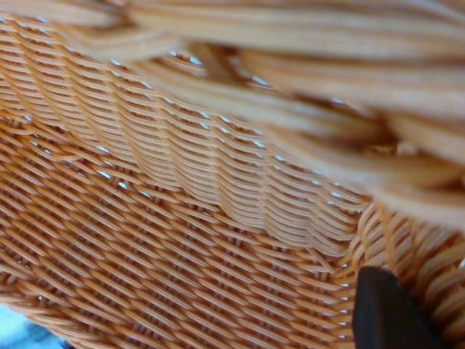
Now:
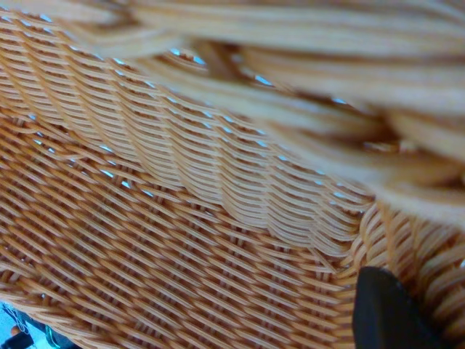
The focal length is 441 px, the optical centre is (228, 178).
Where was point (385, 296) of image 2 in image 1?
on the gripper
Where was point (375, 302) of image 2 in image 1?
on the gripper
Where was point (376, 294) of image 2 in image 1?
on the gripper
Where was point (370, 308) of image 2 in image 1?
on the gripper
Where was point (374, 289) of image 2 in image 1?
on the gripper
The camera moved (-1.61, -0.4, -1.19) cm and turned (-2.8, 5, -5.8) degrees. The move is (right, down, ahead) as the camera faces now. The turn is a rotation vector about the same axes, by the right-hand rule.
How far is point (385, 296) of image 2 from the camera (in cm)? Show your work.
In image 1: it moves with the camera, so can't triangulate
Depth ≈ 10.5 cm
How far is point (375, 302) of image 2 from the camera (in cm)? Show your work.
In image 1: it moves with the camera, so can't triangulate
Depth ≈ 10.3 cm
